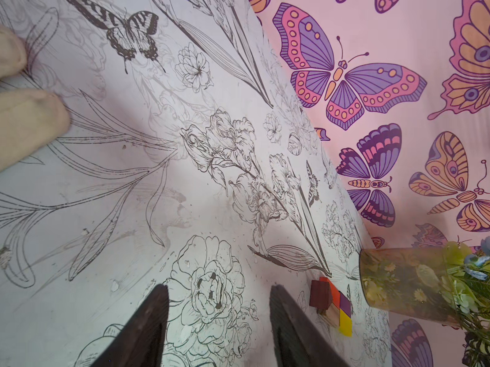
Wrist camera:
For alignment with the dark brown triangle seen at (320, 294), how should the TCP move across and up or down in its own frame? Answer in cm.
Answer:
16.7 to the right, 22.9 down
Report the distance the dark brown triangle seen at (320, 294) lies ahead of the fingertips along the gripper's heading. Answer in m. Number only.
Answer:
0.165
